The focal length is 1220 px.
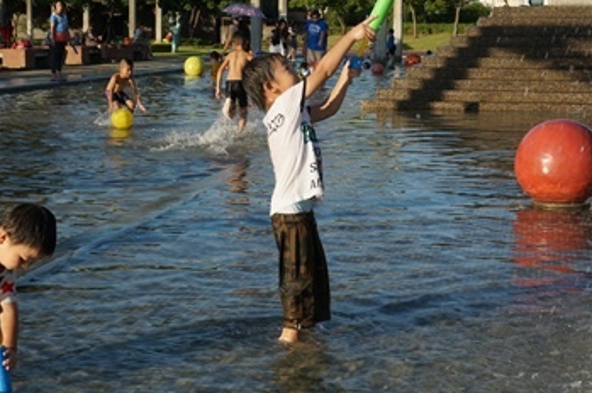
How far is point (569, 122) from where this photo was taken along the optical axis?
35.8ft

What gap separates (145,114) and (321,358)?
16.3 m

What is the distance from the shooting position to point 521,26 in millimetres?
26116

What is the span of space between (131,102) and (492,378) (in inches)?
603

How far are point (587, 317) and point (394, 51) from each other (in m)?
42.6

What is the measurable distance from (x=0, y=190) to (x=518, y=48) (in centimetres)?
1585

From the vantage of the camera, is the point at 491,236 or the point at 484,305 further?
the point at 491,236

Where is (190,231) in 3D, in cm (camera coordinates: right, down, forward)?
(-81, 27, 940)

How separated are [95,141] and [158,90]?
561 inches

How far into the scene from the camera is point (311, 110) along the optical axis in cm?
654

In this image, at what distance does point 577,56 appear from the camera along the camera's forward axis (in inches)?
964

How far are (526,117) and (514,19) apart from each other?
17.3ft

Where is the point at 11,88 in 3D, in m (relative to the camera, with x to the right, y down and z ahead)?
(-6.66, -2.52, 28.22)

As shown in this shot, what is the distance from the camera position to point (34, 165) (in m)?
13.8

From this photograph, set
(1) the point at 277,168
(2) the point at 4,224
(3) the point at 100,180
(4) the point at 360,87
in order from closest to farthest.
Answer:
(2) the point at 4,224
(1) the point at 277,168
(3) the point at 100,180
(4) the point at 360,87

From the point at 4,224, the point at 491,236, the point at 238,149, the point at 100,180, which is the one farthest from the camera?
the point at 238,149

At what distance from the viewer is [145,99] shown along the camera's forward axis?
27.2 metres

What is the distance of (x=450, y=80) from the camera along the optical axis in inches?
957

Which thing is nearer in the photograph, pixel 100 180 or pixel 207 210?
pixel 207 210

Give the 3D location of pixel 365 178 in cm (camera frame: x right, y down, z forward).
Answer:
(72, -18, 1273)

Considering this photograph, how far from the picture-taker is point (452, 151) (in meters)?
15.8

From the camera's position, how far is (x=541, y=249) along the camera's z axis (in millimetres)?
8846

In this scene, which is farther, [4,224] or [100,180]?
[100,180]
